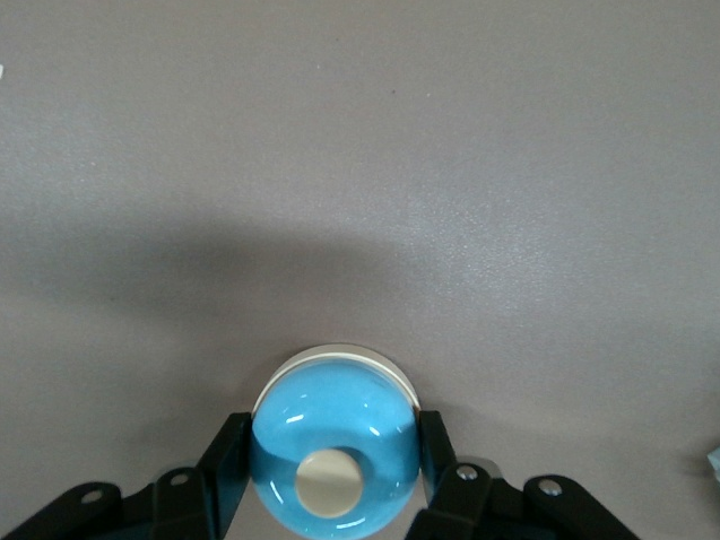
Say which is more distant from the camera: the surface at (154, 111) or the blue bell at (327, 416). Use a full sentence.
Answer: Of the surface at (154, 111) and the blue bell at (327, 416), the more distant from the viewpoint is the surface at (154, 111).
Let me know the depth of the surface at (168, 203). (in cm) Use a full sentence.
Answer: The distance from the camera to the surface at (168, 203) is 16.0 cm.
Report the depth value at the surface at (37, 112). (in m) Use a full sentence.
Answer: The surface at (37, 112) lies at roughly 0.157 m from the camera.
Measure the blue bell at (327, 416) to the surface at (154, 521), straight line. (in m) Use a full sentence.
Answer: The straight-line distance between the blue bell at (327, 416) and the surface at (154, 521) is 0.053 m.
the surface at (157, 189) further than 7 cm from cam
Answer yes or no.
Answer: Yes.
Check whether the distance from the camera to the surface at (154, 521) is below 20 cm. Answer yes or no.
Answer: Yes.
